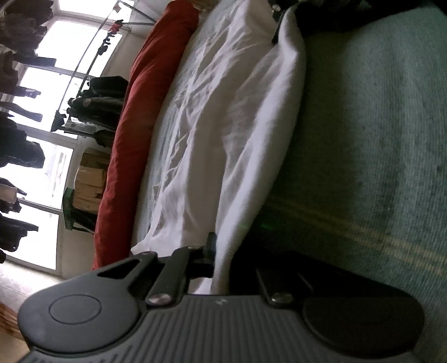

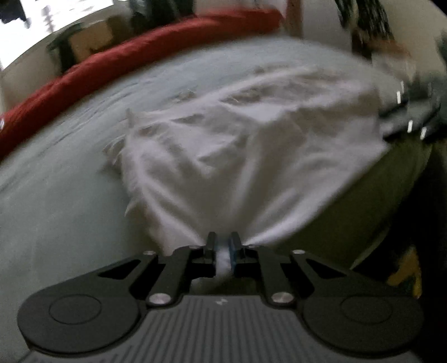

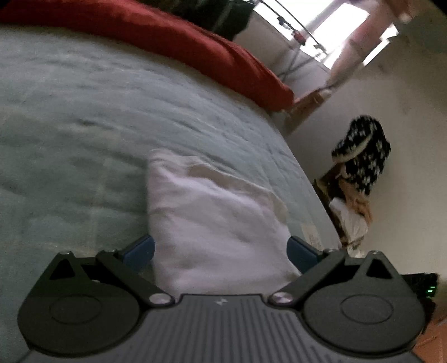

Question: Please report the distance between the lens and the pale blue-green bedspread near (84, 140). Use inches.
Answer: 8in

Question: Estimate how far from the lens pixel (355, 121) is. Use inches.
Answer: 41in

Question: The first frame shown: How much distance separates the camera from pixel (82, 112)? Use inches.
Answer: 45in

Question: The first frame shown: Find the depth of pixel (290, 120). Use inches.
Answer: 4in

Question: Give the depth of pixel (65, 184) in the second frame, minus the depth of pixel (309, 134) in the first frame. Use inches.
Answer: 6in

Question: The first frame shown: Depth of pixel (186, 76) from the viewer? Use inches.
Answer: 16in

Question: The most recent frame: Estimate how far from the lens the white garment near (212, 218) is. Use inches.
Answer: 9in

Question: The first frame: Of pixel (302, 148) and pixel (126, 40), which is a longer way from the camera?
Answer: pixel (126, 40)

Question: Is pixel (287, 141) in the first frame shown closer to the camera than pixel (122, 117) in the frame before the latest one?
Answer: yes

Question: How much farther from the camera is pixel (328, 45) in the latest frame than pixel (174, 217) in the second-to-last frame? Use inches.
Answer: 63in

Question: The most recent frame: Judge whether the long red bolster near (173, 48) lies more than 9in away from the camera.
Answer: yes

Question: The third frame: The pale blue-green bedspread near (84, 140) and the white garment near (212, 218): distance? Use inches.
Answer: 7in

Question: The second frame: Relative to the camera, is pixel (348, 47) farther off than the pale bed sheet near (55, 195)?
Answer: yes

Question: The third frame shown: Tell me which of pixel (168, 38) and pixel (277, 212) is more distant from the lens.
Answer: pixel (168, 38)

